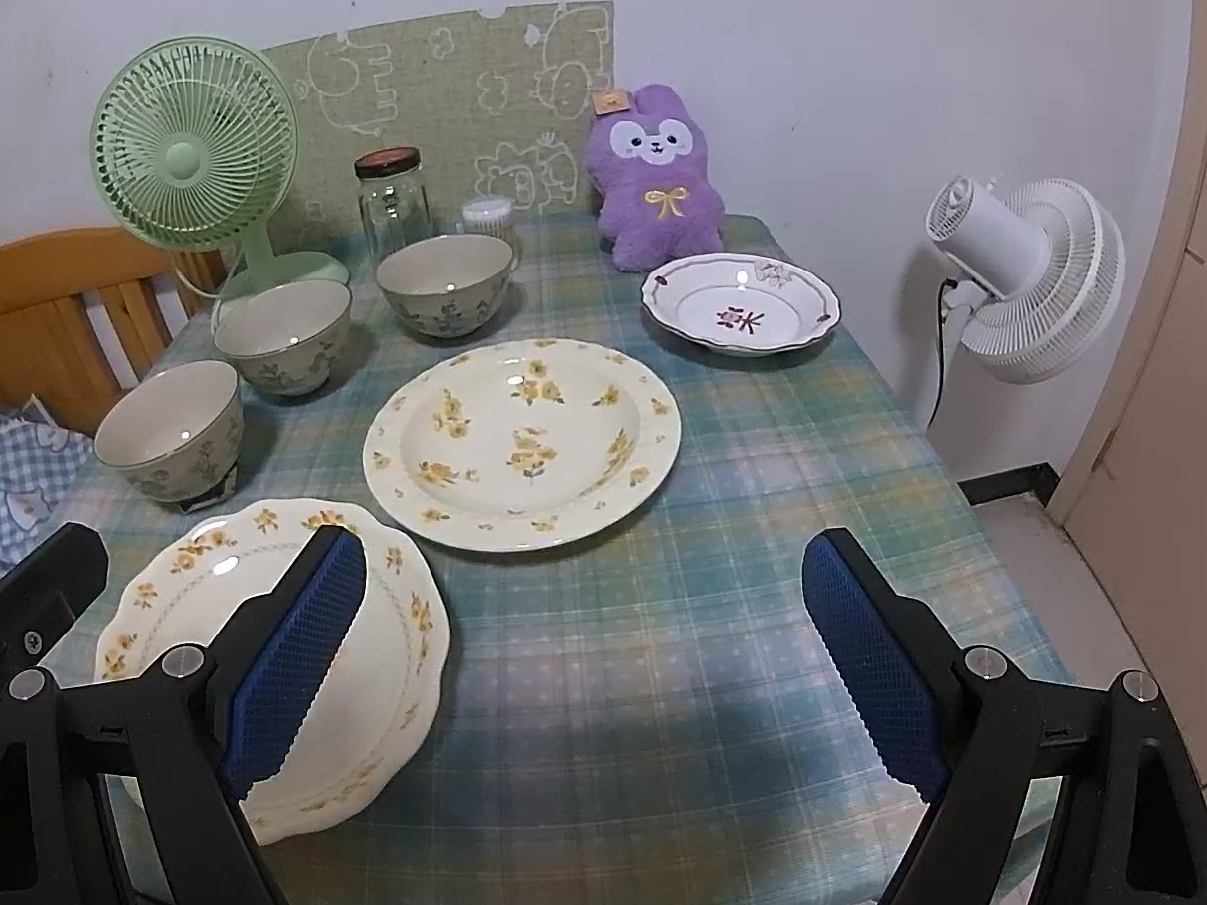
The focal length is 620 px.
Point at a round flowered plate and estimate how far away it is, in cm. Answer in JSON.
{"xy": [517, 447], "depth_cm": 42.0}
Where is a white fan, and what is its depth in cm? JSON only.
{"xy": [1042, 254], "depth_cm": 60.0}
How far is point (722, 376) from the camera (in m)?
0.483
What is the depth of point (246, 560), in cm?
32.7
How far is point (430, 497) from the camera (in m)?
0.350
